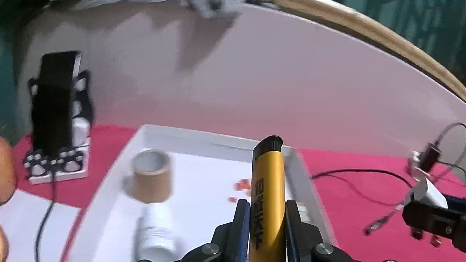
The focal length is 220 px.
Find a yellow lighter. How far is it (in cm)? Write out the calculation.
Location: (268, 207)
Edge pixels: (250, 205), (285, 205)
Size in pixels = 285 - 250 = 35 px
Physical size ~ 1.8 cm
Distance = focal length * physical size / size in pixels = 220 * 1.8 / 35 = 11.3 cm
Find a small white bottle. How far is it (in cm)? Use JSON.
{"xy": [155, 229], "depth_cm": 17.9}
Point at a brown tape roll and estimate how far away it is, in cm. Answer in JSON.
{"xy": [152, 176], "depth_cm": 22.4}
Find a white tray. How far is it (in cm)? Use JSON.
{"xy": [210, 138], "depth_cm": 34.3}
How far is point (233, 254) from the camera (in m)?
0.079
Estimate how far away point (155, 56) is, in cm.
30.6
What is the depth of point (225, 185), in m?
0.313
